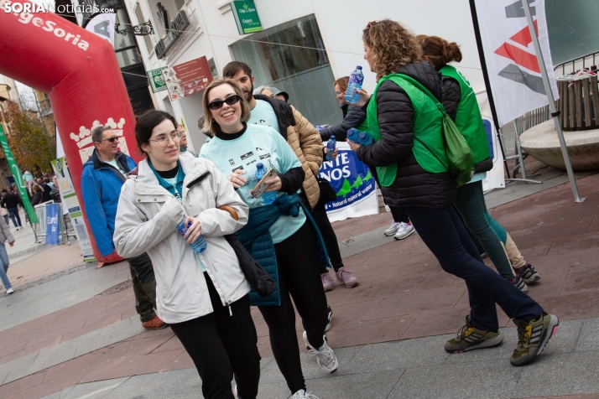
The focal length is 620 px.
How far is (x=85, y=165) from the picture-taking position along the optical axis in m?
5.84

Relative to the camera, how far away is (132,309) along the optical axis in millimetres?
7242

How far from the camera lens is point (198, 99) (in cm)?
2156

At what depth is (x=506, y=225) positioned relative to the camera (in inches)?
235

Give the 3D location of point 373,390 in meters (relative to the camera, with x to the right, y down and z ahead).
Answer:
(0.42, 1.07, 3.45)

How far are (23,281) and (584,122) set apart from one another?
1038cm

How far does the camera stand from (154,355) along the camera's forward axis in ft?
17.5

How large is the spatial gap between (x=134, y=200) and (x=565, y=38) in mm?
11472

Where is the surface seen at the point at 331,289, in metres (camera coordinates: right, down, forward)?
(0.30, 0.83, 5.66)

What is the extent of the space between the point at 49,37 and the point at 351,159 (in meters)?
5.29

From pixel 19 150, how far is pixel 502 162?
47.7m

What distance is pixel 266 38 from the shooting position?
46.8 ft

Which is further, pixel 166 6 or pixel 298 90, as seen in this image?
pixel 166 6

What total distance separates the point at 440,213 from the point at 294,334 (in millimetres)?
1039

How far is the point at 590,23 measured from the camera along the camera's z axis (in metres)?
12.0

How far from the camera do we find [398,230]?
6891 millimetres

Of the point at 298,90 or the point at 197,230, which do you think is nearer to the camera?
the point at 197,230

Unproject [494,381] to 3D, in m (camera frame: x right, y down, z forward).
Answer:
(0.98, 0.91, 3.10)

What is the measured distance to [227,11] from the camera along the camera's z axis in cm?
1412

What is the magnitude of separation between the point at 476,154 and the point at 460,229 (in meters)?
0.76

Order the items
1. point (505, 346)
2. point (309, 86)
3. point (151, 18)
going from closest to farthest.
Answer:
point (505, 346)
point (309, 86)
point (151, 18)

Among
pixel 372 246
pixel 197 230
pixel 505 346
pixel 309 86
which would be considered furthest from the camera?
pixel 309 86

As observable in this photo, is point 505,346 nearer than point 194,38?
Yes
